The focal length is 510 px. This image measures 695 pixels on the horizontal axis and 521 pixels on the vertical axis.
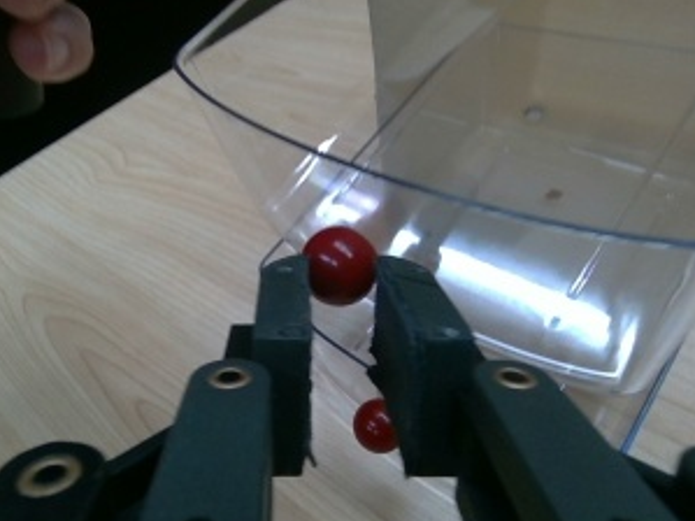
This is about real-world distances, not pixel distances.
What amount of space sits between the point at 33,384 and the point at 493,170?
279mm

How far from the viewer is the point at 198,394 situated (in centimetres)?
6.4

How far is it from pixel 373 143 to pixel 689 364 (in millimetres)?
215

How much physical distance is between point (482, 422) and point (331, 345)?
0.171 meters

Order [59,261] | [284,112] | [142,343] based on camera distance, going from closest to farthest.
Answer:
[142,343] < [59,261] < [284,112]

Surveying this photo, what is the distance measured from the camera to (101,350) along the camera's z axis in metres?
0.250

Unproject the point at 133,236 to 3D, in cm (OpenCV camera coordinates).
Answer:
(-13.5, -1.5, 30.9)

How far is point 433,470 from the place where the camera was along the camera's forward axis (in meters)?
0.080

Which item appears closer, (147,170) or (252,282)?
(252,282)

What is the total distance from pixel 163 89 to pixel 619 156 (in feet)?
1.182

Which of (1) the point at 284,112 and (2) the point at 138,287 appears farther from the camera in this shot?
(1) the point at 284,112

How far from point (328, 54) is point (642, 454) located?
1.244 feet

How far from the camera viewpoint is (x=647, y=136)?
304 mm

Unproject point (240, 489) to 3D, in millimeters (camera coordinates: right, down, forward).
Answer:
(-11, 23, 49)

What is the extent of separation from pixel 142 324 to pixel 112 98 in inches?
11.70

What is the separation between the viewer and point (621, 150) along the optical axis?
0.306 metres

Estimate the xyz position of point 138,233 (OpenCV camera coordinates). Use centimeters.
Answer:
(-13.3, -1.7, 31.0)

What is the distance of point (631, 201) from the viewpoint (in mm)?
280

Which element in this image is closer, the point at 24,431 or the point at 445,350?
the point at 445,350

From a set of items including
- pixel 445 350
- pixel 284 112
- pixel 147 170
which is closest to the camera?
pixel 445 350

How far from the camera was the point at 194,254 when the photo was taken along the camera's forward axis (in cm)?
29.0

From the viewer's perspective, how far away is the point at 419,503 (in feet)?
0.614

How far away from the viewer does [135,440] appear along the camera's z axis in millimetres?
214
